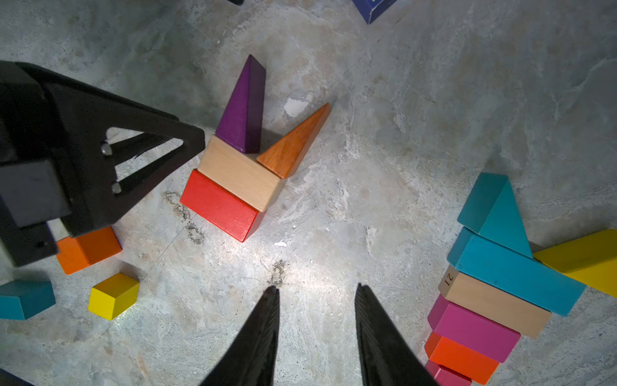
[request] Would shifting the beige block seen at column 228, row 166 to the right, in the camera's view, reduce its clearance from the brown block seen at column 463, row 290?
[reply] yes
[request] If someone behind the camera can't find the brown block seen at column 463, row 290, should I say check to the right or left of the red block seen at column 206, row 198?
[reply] right
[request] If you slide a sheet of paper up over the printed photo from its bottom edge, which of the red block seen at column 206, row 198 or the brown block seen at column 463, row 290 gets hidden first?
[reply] the brown block
